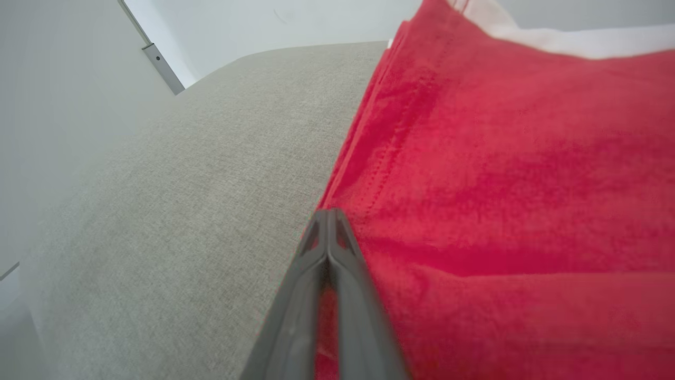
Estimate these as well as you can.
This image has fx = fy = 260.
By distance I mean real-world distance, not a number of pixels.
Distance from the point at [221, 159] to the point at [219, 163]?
A straight line from the point at [219, 163] to the point at [221, 159] would be 0.2 in long.

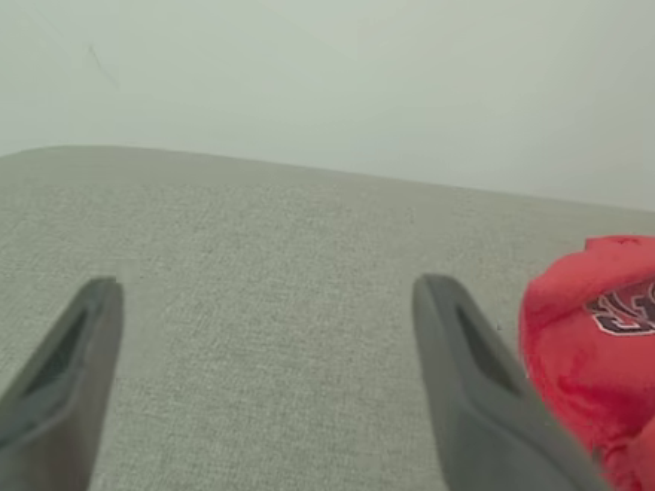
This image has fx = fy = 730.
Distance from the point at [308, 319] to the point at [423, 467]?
A straight line from the point at [423, 467] to the point at [308, 319] would be 3.8 in long.

